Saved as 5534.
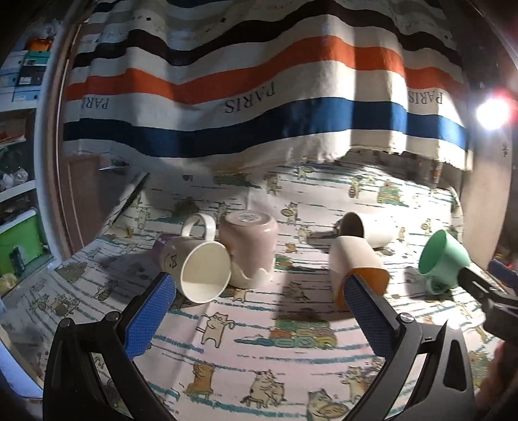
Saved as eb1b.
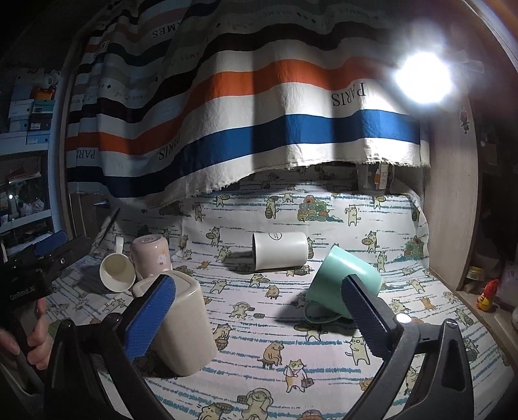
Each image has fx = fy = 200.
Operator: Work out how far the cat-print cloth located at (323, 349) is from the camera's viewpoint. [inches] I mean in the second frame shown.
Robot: Roughly 7.6 in
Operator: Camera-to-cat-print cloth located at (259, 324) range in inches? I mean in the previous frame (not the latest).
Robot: Roughly 8.0 in
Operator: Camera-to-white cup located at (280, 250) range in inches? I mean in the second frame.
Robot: Roughly 15.3 in
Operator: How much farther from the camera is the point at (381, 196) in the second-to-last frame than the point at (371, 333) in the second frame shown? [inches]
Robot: 13.8 in
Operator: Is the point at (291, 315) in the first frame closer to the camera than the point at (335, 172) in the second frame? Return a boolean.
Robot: True
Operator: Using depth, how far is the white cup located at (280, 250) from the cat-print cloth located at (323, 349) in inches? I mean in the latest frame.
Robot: Roughly 8.7 in
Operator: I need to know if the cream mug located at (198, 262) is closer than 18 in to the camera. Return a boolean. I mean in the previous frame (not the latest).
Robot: True
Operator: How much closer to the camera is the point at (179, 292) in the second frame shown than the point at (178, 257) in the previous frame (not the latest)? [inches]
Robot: 1.9 in
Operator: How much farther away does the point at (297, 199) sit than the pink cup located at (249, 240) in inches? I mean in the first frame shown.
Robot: Roughly 7.8 in
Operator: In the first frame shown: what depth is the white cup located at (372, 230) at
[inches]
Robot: Roughly 13.3 in
